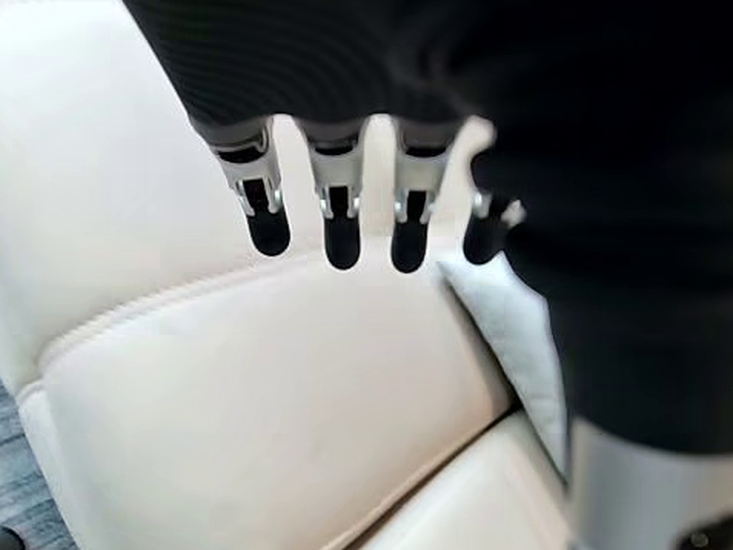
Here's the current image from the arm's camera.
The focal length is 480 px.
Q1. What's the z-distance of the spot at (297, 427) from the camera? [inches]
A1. approximately 12.3 in

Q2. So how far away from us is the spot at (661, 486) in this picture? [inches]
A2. approximately 2.2 in

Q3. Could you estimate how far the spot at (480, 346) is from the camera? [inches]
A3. approximately 18.0 in

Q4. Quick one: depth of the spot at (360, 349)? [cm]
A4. approximately 36.0 cm

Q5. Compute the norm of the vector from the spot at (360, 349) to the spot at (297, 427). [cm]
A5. approximately 7.7 cm

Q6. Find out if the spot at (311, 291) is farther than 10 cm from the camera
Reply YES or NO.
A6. YES

